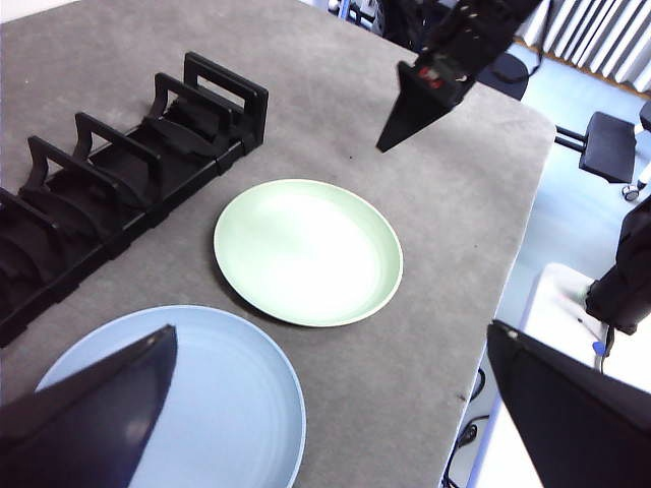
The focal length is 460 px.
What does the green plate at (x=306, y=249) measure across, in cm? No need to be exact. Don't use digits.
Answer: Twenty centimetres.
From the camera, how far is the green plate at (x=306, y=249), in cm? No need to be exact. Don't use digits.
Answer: Fifty-one centimetres.
